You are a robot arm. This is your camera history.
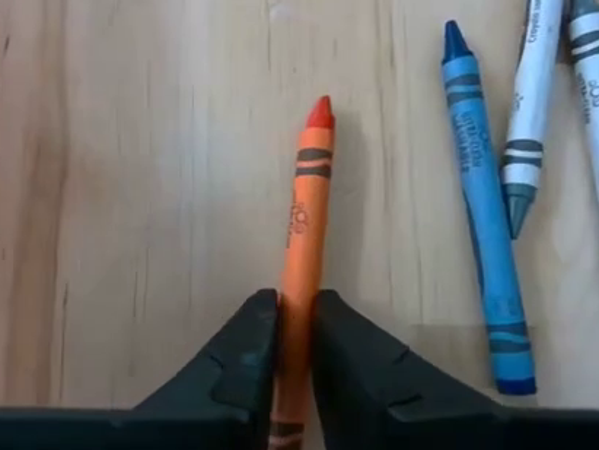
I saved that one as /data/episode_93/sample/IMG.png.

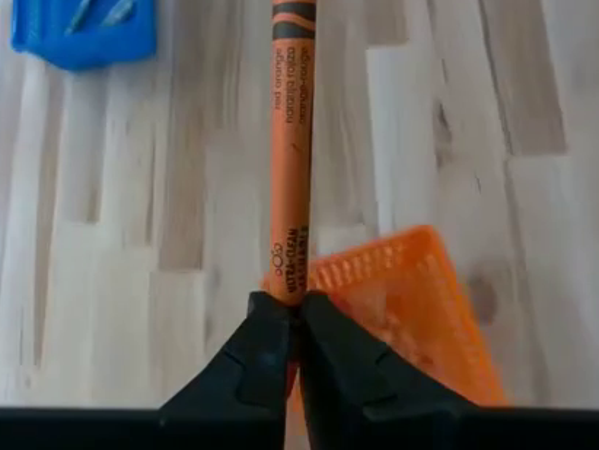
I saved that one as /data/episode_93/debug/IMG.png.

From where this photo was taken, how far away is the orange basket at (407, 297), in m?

~0.333 m

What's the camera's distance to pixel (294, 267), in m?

~0.098 m

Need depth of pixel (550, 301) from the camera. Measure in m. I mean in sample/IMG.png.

~0.105 m

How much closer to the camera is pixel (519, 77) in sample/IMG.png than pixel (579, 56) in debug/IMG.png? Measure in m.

0.255 m

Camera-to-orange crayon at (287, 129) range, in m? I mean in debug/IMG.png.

~0.094 m

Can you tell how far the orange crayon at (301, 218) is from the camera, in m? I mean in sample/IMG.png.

~0.090 m

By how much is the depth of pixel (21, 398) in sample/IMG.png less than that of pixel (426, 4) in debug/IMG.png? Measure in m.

0.302 m

